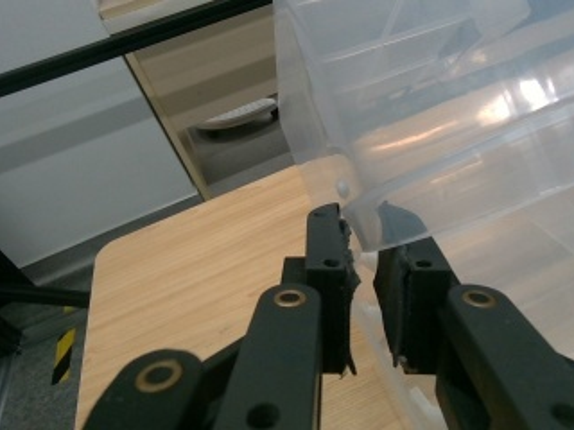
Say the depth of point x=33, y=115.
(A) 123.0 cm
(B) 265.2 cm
A
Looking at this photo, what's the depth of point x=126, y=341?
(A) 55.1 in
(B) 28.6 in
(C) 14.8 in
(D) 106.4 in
C
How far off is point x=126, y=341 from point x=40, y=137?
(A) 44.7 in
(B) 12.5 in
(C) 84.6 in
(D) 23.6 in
A
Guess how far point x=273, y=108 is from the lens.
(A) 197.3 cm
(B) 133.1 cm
A
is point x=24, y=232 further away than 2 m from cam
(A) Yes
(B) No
B
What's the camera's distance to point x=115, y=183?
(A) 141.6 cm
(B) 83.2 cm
A
